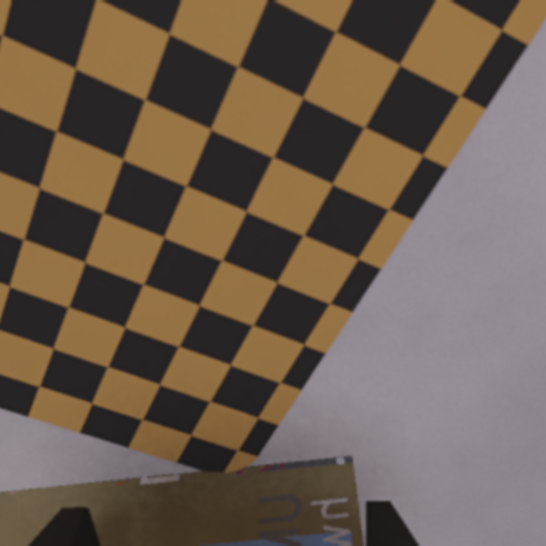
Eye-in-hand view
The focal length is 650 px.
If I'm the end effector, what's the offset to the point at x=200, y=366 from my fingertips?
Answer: 0.9 centimetres left, 1.2 centimetres up, 3.3 centimetres forward
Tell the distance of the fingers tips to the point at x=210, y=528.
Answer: 3.1 centimetres
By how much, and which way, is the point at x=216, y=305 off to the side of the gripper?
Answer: 0.5 centimetres left
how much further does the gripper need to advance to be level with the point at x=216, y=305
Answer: 3.2 centimetres
